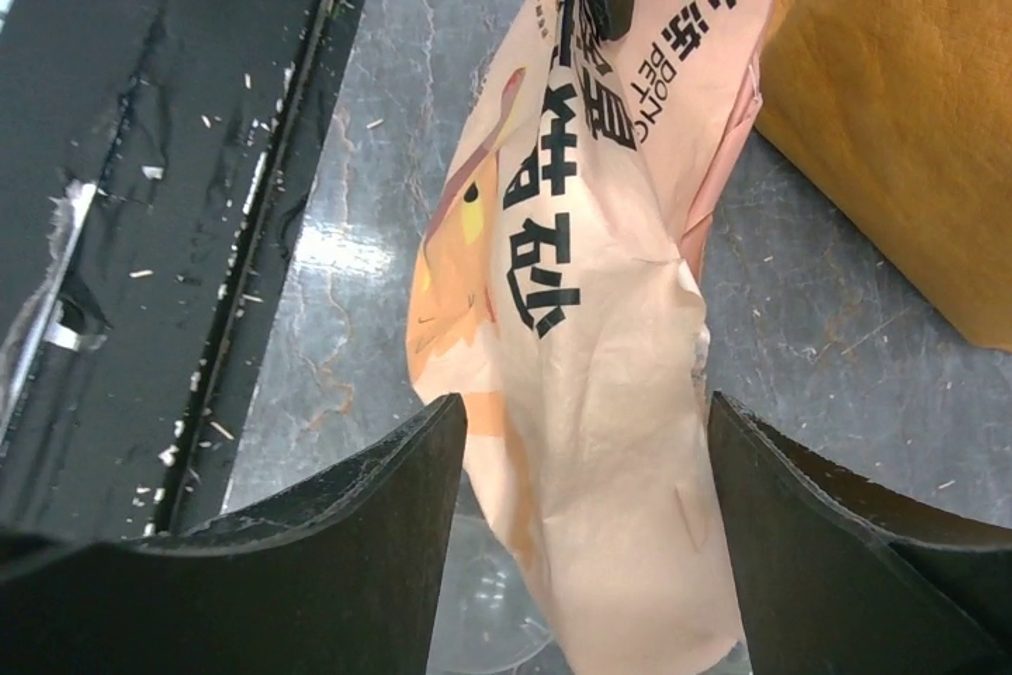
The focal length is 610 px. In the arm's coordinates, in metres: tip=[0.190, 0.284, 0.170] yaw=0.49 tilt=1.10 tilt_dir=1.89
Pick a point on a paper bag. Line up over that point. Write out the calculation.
Paper bag: at (557, 329)
Where the gripper would land: (585, 410)
Gap right in the picture: about -0.010 m
Gap up in the picture: about 0.017 m
Picture right, in the arm's axes = (cos(yaw), sin(yaw)) = (cos(0.49), sin(0.49)) = (0.882, 0.471)
Picture up, in the arm's axes = (-sin(yaw), cos(yaw)) = (-0.471, 0.882)
Move = gap right * picture right + gap up * picture up = -0.010 * (0.882, 0.471) + 0.017 * (-0.471, 0.882) = (-0.017, 0.010) m
Target = tip + move = (0.190, 0.284) + (-0.017, 0.010) = (0.173, 0.294) m
Distance to move = sqrt((-0.017)^2 + 0.010^2) = 0.01972 m
Already lined up (within 0.02 m)? 0.01972 < 0.02, so yes
